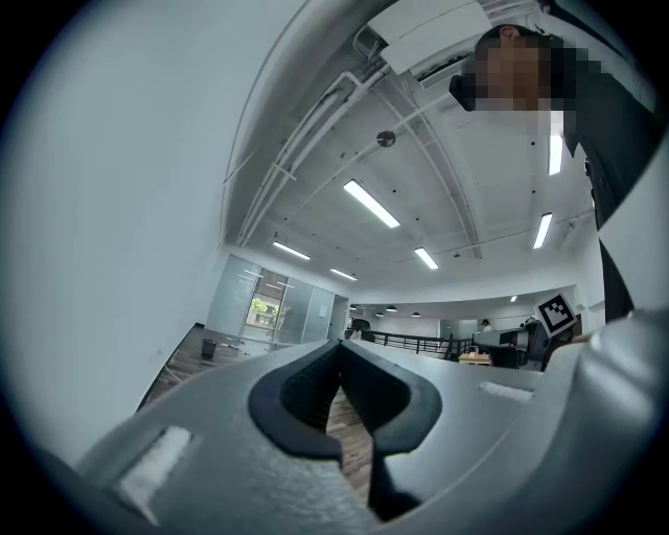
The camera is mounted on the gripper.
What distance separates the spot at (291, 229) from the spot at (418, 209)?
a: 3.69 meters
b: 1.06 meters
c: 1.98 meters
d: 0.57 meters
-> a
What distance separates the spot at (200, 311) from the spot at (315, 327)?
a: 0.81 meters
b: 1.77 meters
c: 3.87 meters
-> c
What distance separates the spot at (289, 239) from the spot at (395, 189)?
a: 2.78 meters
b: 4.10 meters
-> b
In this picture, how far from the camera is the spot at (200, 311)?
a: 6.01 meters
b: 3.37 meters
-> b
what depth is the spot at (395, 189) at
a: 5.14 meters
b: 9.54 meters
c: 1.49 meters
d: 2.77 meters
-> d
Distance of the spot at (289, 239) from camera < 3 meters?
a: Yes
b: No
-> b
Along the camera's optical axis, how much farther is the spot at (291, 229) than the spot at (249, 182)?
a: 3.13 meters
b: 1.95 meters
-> b
